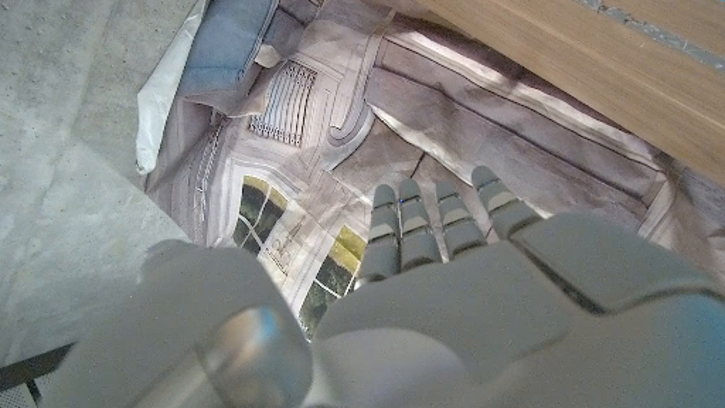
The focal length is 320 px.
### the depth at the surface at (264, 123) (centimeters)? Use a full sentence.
Seen from the camera, the surface at (264, 123) lies at a depth of 77.4 centimeters.

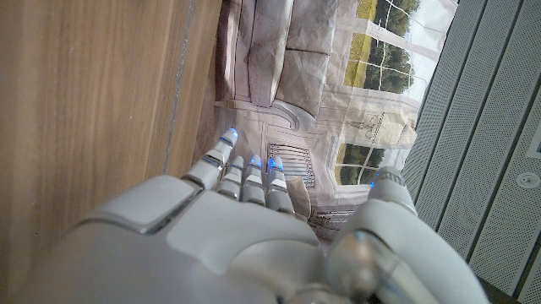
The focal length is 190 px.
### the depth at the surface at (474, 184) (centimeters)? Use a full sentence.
Seen from the camera, the surface at (474, 184) lies at a depth of 110.7 centimeters.

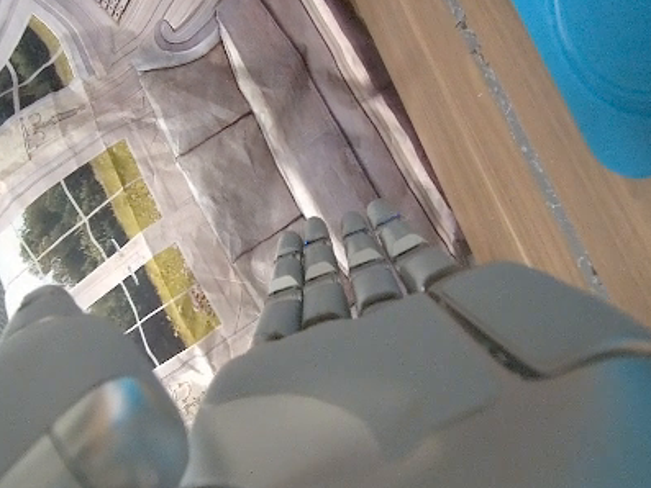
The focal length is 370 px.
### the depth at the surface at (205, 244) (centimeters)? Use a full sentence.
Seen from the camera, the surface at (205, 244) lies at a depth of 57.4 centimeters.

